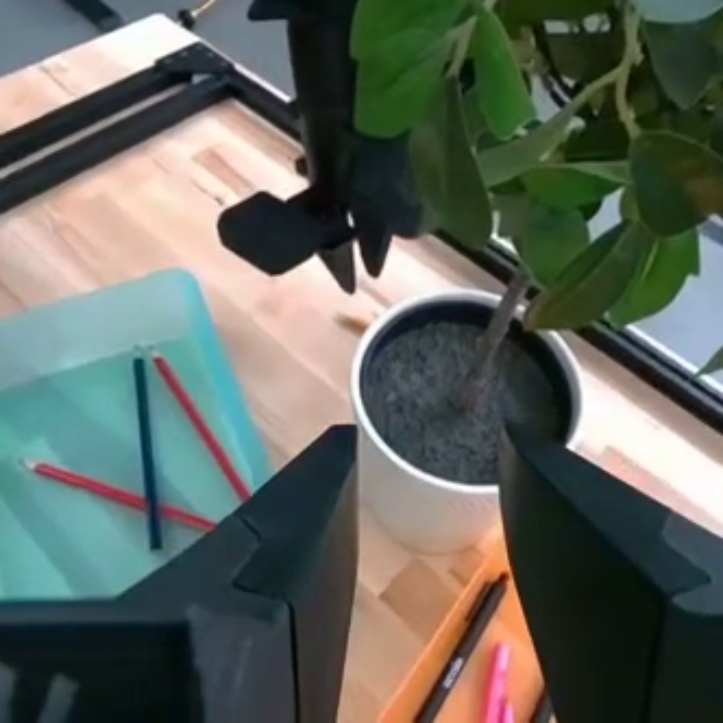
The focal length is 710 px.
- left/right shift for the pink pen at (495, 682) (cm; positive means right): 6.4
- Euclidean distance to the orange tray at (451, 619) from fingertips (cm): 35.7
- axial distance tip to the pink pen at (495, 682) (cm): 22.4
